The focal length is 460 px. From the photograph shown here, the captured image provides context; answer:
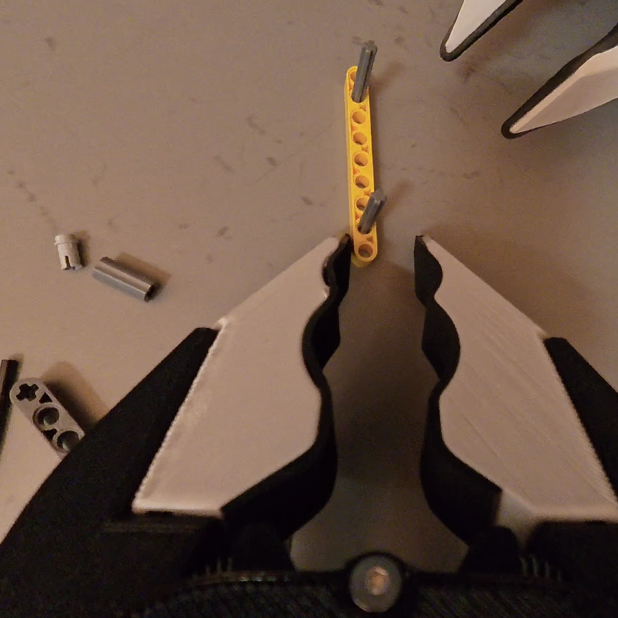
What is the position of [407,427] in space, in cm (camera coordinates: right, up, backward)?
(3.3, -3.7, -14.3)

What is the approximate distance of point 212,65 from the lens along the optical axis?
0.538 feet

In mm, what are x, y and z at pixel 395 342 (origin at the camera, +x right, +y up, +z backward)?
(30, -11, -148)

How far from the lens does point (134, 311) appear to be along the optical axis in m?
0.147

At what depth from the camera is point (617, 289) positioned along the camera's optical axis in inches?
6.09

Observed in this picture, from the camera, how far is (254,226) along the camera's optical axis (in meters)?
0.154

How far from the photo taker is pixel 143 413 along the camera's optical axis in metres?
0.084

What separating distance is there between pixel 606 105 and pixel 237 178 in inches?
6.02

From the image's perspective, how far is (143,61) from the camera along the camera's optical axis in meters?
0.163

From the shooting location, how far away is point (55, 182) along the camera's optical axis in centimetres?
15.3

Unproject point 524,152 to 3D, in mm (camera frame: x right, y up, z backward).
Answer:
(85, 61, -164)

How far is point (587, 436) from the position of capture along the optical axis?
0.223ft

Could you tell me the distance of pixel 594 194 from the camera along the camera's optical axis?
0.531ft

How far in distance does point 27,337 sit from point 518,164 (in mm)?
171
